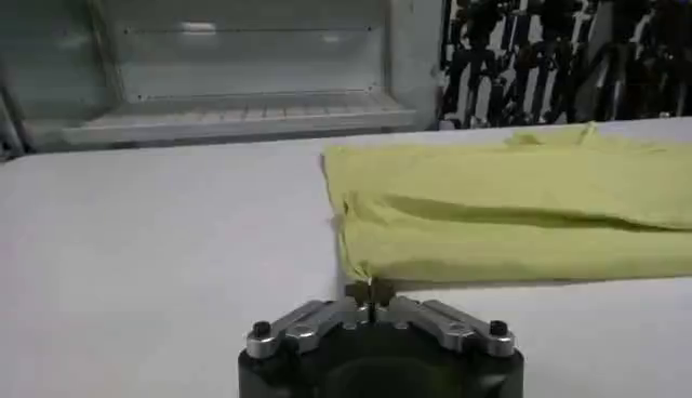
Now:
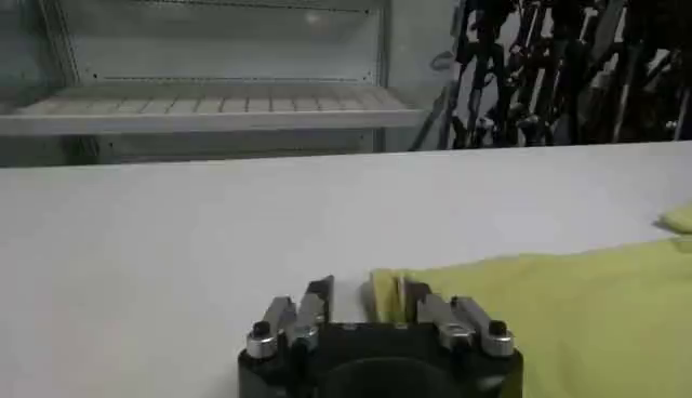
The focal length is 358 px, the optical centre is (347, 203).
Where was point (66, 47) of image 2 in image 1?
[118, 73]
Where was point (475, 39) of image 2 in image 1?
[468, 46]
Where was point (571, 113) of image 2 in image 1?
[568, 110]
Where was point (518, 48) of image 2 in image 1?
[504, 52]
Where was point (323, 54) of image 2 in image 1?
[333, 68]
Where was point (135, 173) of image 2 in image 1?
[178, 151]
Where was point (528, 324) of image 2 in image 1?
[437, 219]
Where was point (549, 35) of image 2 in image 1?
[540, 39]
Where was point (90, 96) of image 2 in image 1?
[137, 112]
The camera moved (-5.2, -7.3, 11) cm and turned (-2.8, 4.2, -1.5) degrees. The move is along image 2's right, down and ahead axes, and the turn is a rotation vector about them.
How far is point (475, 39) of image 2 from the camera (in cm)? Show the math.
In image 1: (468, 46)
Lens distortion: small
Without the rotation = (468, 46) rotated by (2.8, -4.2, 1.5) degrees = (446, 31)
Disparity in x = 446 - 475 = -29 px
Pixels from centre = 446 - 347 = 99 px
Depth = (focal length * move right - pixels from centre * move ahead) / disparity = (358 * (-5.2) - 99 * 11) / (-29) = (-1861.6 - 1089) / (-29) = -2950.6 / (-29) = 101.7 cm
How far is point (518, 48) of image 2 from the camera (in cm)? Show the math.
In image 1: (504, 52)
Lens distortion: small
Without the rotation = (504, 52) rotated by (2.8, -4.2, 1.5) degrees = (481, 40)
Disparity in x = 481 - 518 = -37 px
Pixels from centre = 481 - 347 = 134 px
Depth = (focal length * move right - pixels from centre * move ahead) / disparity = (358 * (-5.2) - 134 * 11) / (-37) = (-1861.6 - 1474) / (-37) = -3335.6 / (-37) = 90.2 cm
